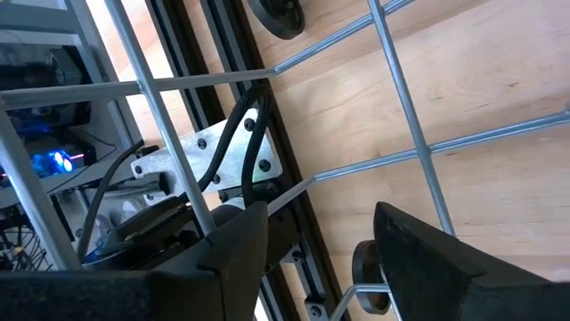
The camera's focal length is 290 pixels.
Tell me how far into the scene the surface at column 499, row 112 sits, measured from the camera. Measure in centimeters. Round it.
Approximately 14 centimeters.
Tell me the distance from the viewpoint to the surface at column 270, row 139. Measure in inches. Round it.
Around 8 inches.
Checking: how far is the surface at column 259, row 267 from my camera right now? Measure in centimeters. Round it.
It's roughly 9 centimeters from the lens.
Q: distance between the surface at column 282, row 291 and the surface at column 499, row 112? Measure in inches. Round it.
About 8 inches, straight-line.
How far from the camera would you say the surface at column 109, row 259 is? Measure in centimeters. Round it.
The surface at column 109, row 259 sits about 12 centimeters away.
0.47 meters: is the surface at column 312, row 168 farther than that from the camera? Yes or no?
No.
